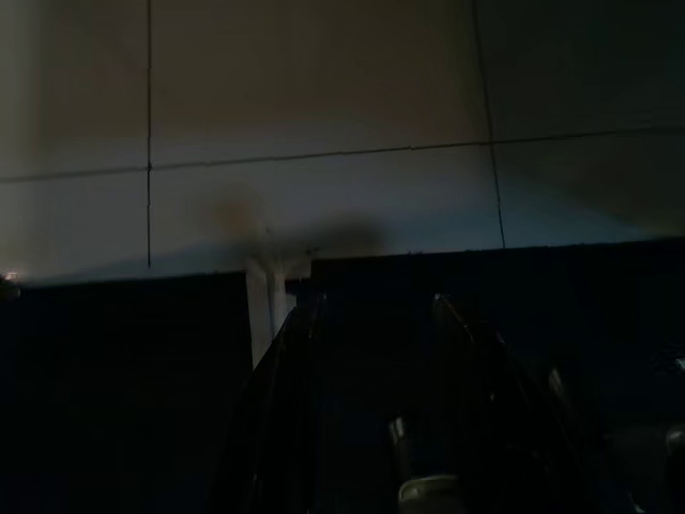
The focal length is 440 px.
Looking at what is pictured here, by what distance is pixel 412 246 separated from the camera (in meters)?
0.703

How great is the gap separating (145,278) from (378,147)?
0.436 meters

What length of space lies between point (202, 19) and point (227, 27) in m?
0.048

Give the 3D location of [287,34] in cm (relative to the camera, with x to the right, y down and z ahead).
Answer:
(-10.9, -40.3, 80.3)

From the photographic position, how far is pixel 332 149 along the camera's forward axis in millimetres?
745

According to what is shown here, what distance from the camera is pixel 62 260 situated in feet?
2.287

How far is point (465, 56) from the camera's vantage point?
2.588 ft

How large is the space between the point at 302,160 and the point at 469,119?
0.298 metres

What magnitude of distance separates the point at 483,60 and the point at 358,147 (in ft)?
0.930

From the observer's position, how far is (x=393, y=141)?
75.0 centimetres

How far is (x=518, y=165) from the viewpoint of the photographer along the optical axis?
74.2cm

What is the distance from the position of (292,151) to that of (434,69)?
297mm

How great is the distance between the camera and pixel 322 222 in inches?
27.97

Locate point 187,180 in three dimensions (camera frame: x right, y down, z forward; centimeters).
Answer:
(-26.4, -12.3, 72.7)

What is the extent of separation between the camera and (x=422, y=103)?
770 millimetres

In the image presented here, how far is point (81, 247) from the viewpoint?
2.304 ft

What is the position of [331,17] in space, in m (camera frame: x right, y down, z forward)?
(-0.029, -0.439, 0.811)

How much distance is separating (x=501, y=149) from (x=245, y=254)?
0.464m

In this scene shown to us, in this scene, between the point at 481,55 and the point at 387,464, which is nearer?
the point at 387,464
